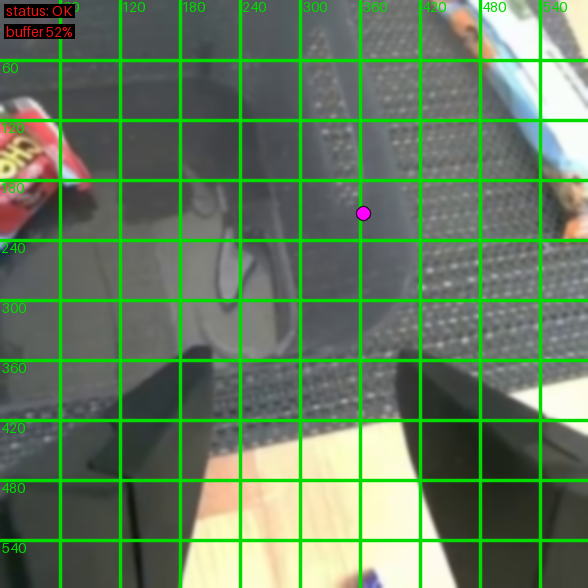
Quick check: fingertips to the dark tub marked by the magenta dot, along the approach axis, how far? about 4.4 in
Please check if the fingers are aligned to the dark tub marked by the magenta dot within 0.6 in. no
